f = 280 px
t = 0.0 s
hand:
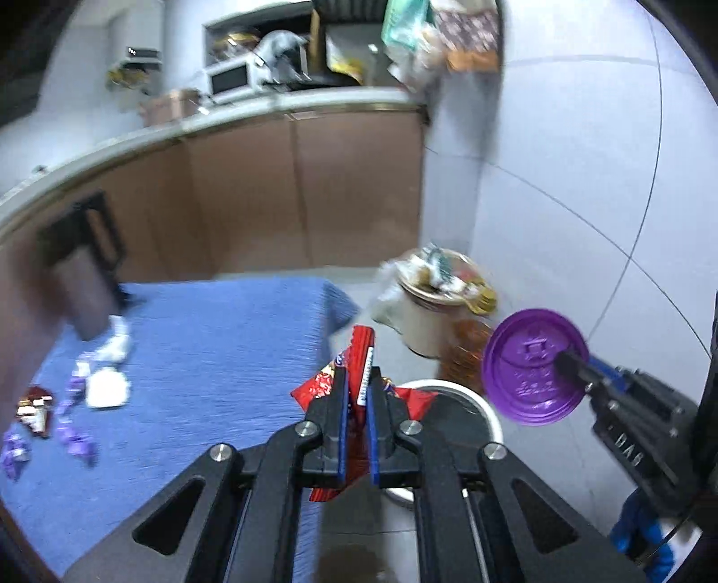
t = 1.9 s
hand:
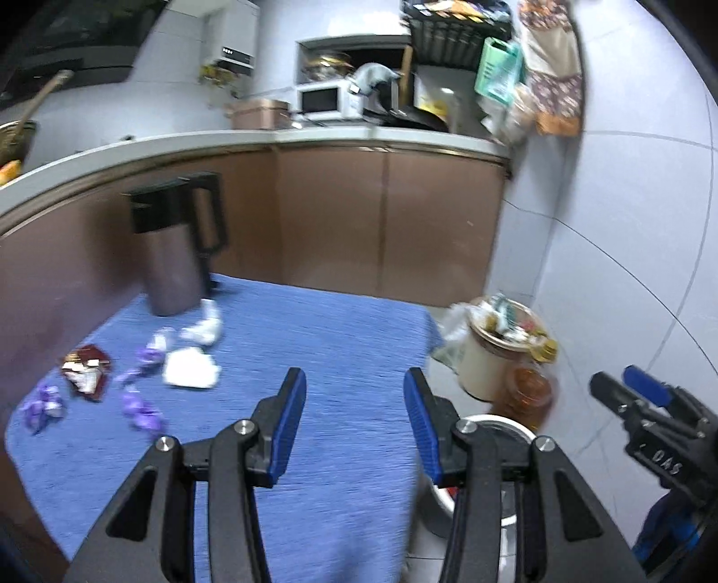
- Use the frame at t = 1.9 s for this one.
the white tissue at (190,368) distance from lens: 12.3 in.
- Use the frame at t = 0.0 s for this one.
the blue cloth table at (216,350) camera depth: 13.0 in.
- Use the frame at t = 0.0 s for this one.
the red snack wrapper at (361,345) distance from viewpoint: 4.7 in.
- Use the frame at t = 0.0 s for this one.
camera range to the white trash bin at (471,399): 18.8 in.
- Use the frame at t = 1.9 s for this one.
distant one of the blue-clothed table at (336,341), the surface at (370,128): The surface at (370,128).
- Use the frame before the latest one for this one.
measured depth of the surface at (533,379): 6.7 in.
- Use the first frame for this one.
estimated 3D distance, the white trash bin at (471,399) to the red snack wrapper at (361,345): 18.0 in.
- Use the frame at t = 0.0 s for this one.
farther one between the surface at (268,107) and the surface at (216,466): The surface at (268,107).
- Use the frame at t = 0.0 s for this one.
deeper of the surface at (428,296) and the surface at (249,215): The surface at (249,215).
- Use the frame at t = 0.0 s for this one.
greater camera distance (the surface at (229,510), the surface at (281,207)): The surface at (281,207).
